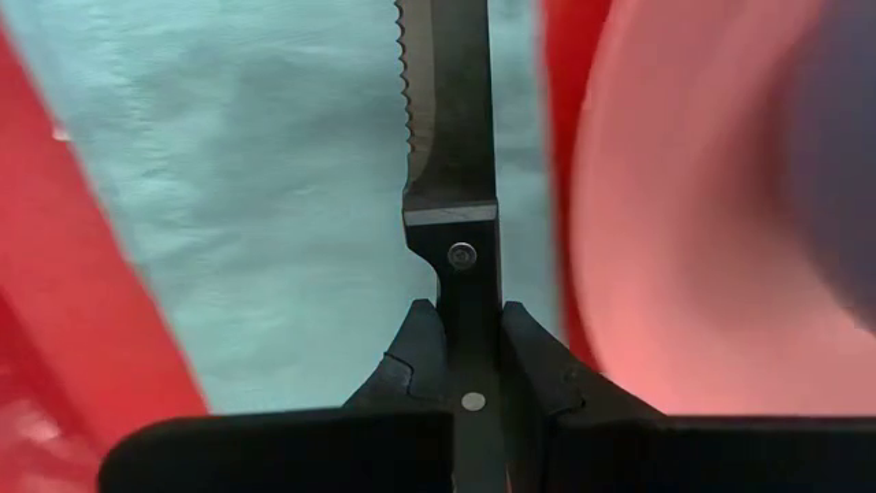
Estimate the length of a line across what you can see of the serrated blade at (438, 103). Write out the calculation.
True size ≈ 1.6 cm
Opposite edges: (408, 105), (490, 102)
Apparent size = √((490 − 408)² + (105 − 102)²) = 82 px
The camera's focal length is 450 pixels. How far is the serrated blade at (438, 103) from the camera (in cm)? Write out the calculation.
Distance = focal length × true size ÷ apparent size = 450 × 1.6 ÷ 82 = 8.8 cm
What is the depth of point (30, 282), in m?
0.121
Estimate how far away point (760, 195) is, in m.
0.139
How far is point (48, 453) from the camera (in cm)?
13.4
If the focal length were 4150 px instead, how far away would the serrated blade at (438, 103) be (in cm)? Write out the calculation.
Distance = focal length × true size ÷ apparent size = 4150 × 1.6 ÷ 82 = 81.0 cm
